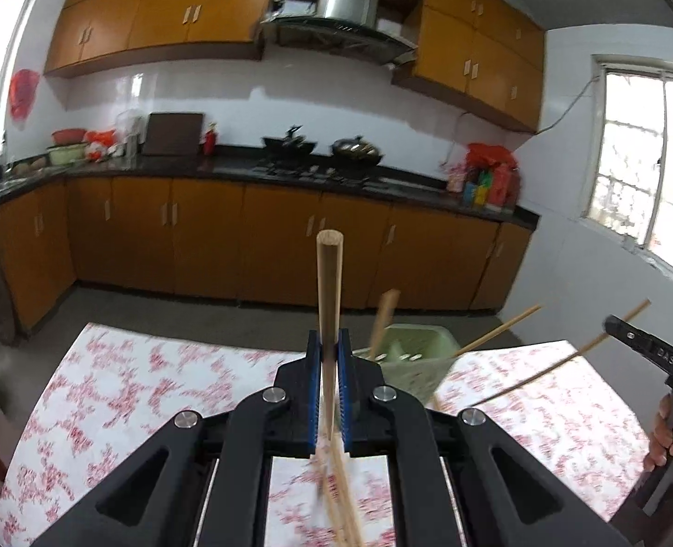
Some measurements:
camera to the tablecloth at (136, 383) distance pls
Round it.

31 cm

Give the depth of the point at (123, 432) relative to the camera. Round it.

24 cm

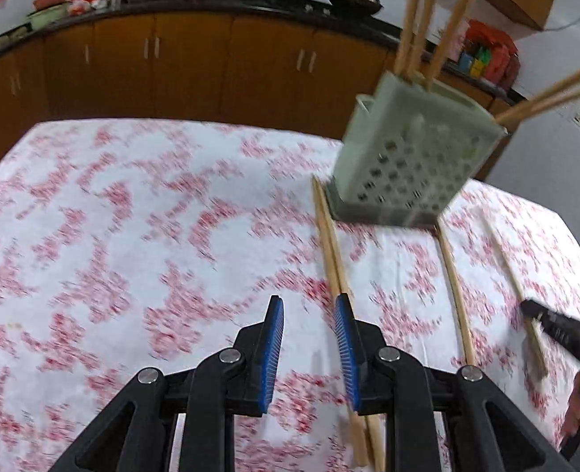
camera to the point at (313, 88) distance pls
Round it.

120 cm

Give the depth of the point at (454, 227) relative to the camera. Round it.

29 cm

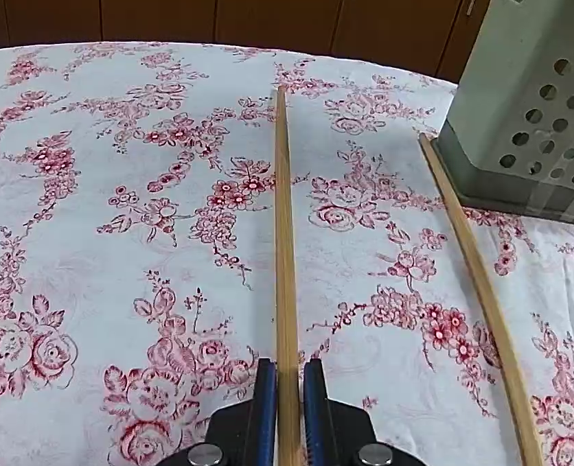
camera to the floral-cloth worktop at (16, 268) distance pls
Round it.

14 cm

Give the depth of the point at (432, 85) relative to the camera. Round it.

30 cm

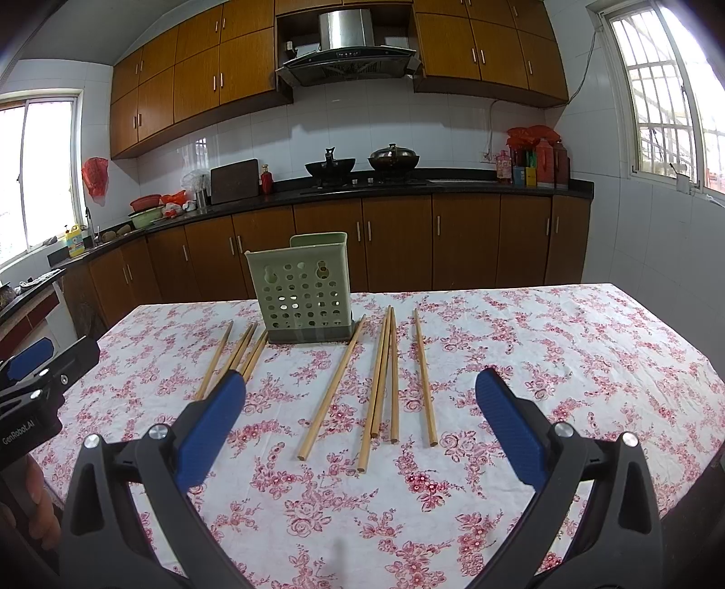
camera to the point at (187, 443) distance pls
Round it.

6 cm

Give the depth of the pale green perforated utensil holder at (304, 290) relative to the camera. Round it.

36 cm

